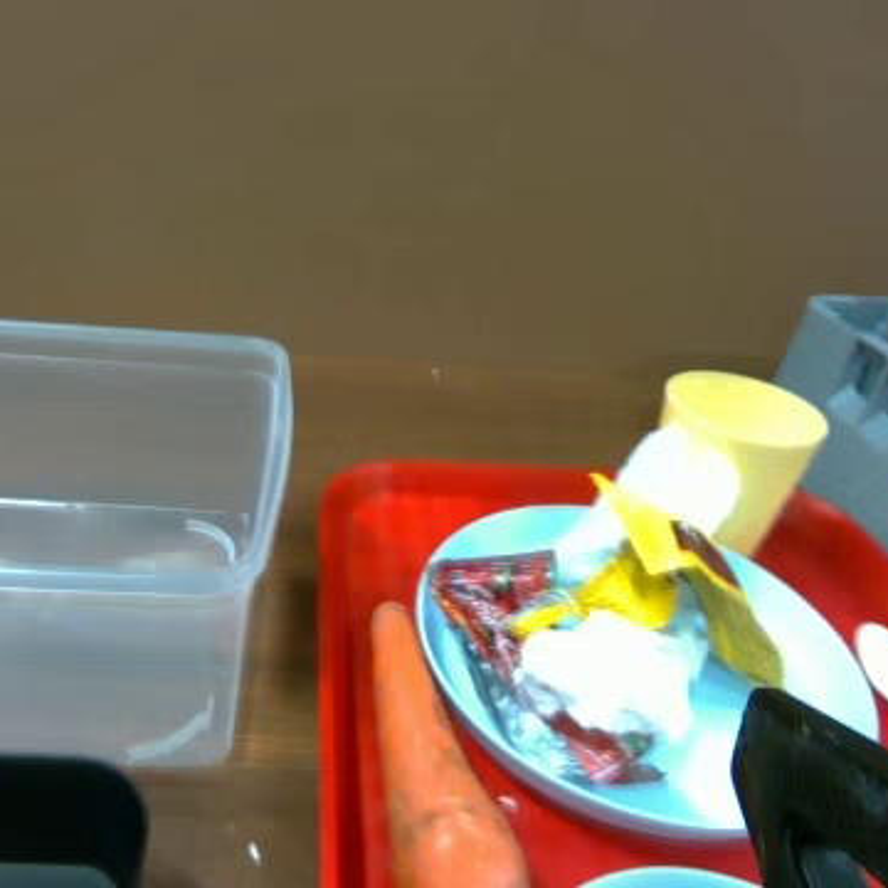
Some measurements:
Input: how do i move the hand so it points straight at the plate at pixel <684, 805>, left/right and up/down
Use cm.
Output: I'd say 11.9 cm right and 16.9 cm down.
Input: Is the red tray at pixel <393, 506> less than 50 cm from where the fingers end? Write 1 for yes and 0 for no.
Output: 1
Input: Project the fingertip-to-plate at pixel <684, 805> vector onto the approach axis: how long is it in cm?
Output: The plate at pixel <684, 805> is 12.9 cm ahead.
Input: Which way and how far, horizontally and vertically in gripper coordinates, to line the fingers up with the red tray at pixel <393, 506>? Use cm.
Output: The gripper should go 2.2 cm right and 15.4 cm down.
